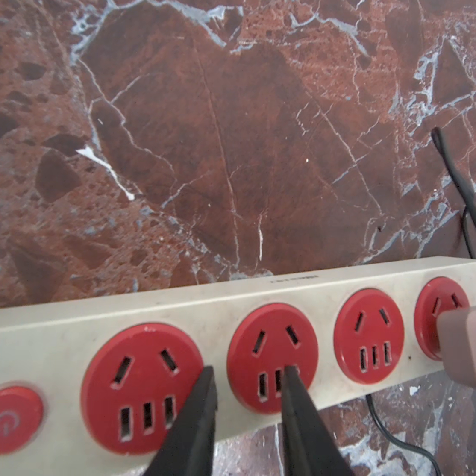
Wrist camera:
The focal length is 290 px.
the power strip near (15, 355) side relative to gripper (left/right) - left
